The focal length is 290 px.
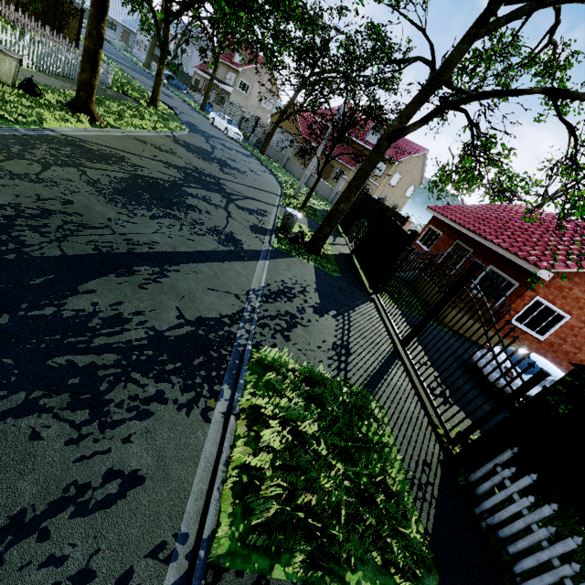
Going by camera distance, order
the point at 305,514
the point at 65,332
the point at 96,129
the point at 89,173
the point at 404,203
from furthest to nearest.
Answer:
the point at 404,203, the point at 96,129, the point at 89,173, the point at 65,332, the point at 305,514

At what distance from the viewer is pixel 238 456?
11.1 ft

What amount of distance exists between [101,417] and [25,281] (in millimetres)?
2311

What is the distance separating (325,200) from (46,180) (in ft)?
74.7

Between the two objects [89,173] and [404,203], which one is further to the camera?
[404,203]

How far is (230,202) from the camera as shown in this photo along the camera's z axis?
11570mm

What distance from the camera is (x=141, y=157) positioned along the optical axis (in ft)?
34.1

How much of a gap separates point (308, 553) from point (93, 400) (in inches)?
110

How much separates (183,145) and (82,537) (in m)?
16.6

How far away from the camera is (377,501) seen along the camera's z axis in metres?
3.89

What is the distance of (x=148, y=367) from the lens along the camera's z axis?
3.85 metres

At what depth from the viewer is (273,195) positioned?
56.1ft

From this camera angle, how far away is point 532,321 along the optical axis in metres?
12.2

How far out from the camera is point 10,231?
4500 millimetres

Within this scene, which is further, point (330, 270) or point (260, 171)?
point (260, 171)

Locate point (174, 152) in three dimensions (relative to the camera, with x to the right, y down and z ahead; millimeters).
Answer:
(-5381, -6378, 13297)

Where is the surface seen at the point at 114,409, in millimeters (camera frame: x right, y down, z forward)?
(-1956, 1293, 3219)

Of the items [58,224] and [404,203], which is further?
[404,203]

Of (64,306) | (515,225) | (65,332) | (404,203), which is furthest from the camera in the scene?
(404,203)

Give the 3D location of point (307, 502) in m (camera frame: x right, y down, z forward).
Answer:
(0.17, 2.42, 3.38)

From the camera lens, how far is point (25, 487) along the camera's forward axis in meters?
2.39

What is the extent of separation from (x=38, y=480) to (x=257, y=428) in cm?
223

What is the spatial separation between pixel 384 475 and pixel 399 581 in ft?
3.96
